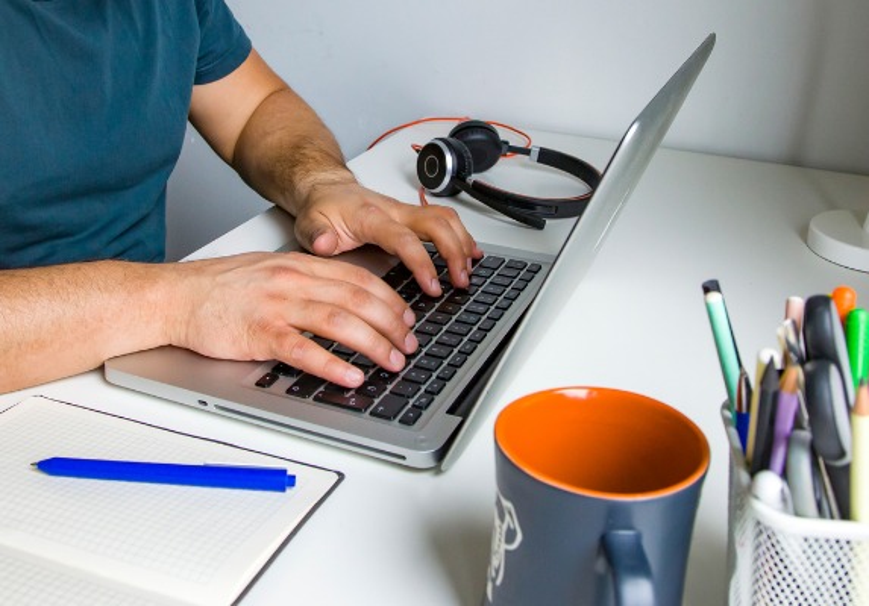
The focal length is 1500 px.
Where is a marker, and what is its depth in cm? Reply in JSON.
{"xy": [170, 473], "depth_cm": 83.3}
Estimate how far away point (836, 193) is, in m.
1.323
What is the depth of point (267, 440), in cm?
89.0
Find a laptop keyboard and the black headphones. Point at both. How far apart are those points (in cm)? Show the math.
Laptop keyboard: pixel (434, 334), depth ≈ 99.5 cm
Black headphones: pixel (481, 156), depth ≈ 132.7 cm
Offset across the image ≈ 15.5 cm
Depth offset = 132.7 − 99.5 = 33.2 cm
Total distance = √(offset across the image² + depth offset²) = √(15.5² + 33.2²) = 36.6 cm
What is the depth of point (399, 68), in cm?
155.3
